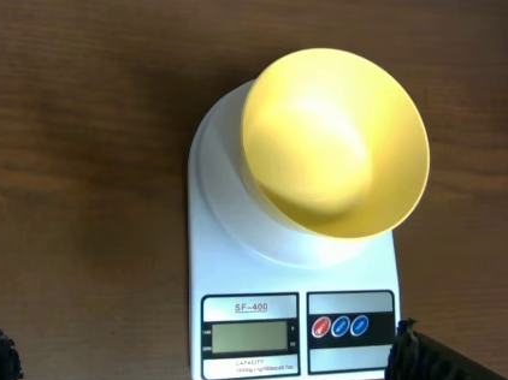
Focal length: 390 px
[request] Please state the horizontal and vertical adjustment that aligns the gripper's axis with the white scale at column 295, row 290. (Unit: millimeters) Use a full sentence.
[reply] Aligning the claw with the white scale at column 295, row 290 in the gripper's frame takes 63 millimeters right and 90 millimeters down.
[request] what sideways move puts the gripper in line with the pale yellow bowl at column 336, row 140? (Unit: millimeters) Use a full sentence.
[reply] I need to move sideways to line up with the pale yellow bowl at column 336, row 140, and the move is 92 millimeters right.
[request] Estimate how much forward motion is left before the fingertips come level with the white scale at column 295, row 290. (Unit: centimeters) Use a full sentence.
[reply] Projected onto the approach axis, the distance from the fingertips to the white scale at column 295, row 290 comes to 14.7 centimeters.
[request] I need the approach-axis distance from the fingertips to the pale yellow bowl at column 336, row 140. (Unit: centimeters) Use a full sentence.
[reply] Measured along the approach axis, the fingertips are short of the pale yellow bowl at column 336, row 140 by 19.8 centimeters.
